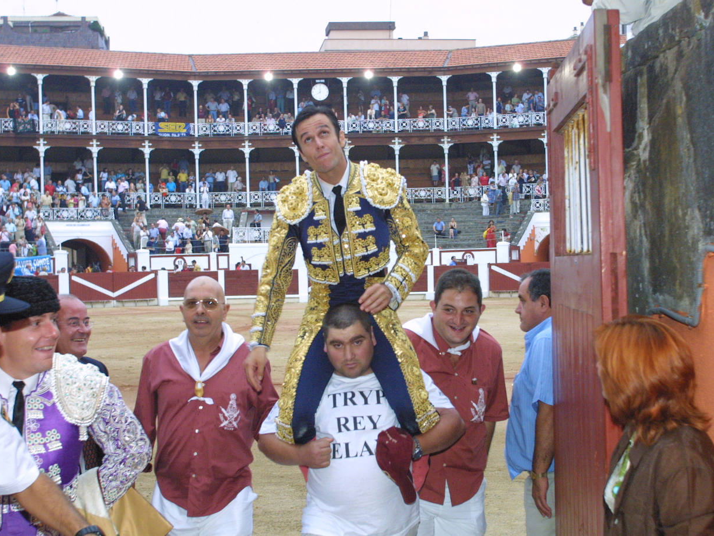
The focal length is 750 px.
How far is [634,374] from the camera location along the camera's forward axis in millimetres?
1632

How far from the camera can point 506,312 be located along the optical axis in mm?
14906

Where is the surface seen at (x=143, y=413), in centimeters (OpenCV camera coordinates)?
(-87, 59, 308)

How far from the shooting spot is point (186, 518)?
297cm

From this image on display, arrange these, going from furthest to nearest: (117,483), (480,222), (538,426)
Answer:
(480,222), (538,426), (117,483)

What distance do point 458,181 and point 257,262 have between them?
8717mm

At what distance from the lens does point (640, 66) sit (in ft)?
7.03

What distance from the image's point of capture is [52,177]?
1051 inches

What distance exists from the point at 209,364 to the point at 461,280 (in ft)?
3.59

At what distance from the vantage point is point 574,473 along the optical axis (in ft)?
7.84

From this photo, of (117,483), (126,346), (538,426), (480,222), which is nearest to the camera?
(117,483)

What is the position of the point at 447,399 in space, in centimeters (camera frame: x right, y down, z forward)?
(32, 47, 269)

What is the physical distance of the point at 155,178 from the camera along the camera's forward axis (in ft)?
92.1

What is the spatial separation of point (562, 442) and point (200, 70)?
26.9 meters

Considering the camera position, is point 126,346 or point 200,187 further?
point 200,187

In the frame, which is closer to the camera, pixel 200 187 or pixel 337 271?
pixel 337 271

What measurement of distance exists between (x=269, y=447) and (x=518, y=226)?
20.6 metres

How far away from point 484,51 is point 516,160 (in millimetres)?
4243

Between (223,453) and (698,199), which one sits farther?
(223,453)

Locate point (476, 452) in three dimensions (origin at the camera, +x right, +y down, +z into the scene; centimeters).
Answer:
(49, 76, 310)

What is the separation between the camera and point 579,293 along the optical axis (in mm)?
2220

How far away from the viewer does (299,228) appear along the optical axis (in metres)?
2.78

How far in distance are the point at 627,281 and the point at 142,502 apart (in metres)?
1.74
